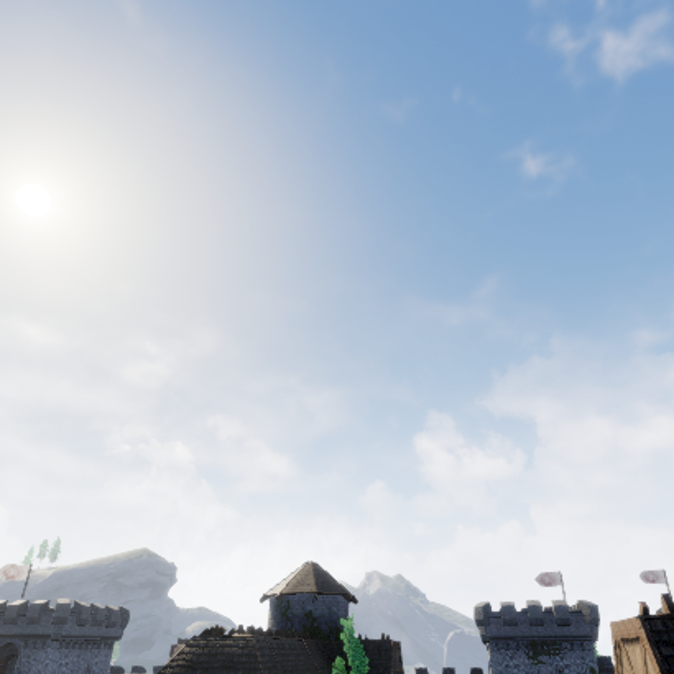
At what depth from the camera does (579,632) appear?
1936 inches

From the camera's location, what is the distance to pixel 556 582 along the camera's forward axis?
196 feet

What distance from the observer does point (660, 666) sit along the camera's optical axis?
9.68 meters

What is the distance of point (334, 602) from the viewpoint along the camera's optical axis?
3414 cm

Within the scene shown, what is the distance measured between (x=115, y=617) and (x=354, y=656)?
151 feet

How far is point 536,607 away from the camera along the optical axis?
5066 centimetres

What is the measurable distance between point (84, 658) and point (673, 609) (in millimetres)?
61610

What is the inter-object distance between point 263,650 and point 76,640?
41.2m

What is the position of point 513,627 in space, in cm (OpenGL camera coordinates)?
(1769, -2906, -5074)

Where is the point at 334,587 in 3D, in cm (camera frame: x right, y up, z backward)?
(-9, -1706, -3489)

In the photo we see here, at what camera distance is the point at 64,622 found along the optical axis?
5160 centimetres

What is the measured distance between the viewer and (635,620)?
10.8 m

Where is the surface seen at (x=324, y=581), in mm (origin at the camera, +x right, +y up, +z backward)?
(-760, -16777, -35261)

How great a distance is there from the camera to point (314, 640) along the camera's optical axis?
31.6 meters

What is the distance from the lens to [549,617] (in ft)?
165
